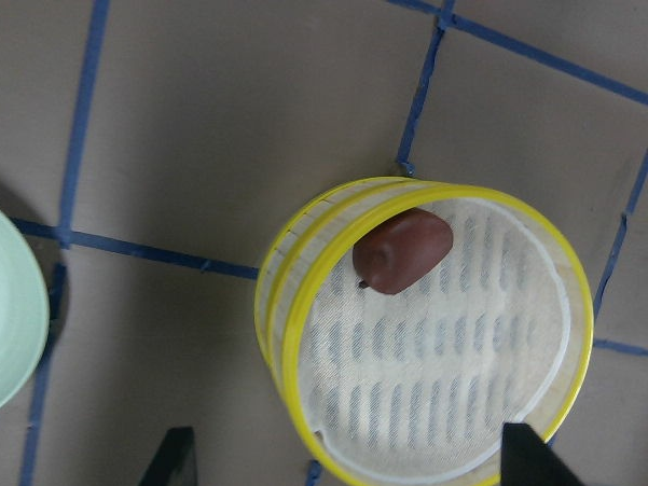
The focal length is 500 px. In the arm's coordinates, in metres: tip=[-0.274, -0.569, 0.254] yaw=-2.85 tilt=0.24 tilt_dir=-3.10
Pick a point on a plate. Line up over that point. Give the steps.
Plate: at (2, 290)
Going straight down, the gripper lands at: (248, 278)
Gap right in the picture ≈ -0.179 m
Gap up in the picture ≈ 0.007 m (measured in the arm's xy plane; from this camera angle, the point appears below the landing spot)
Picture right, in the arm's axes = (cos(yaw), sin(yaw)) = (cos(-2.85), sin(-2.85)) = (-0.958, -0.287)
Picture up, in the arm's axes = (-sin(yaw), cos(yaw)) = (0.287, -0.958)
Move = gap right × picture right + gap up × picture up = -0.179 × (-0.958, -0.287) + 0.007 × (0.287, -0.958) = (0.173, 0.045) m
Goal = tip + move = (-0.274, -0.569) + (0.173, 0.045) = (-0.101, -0.524) m
Length of the move = √(0.173² + 0.045²) = 0.179 m
Lined up to begin with (within 0.02 m)? 0.179 ≥ 0.02, so no
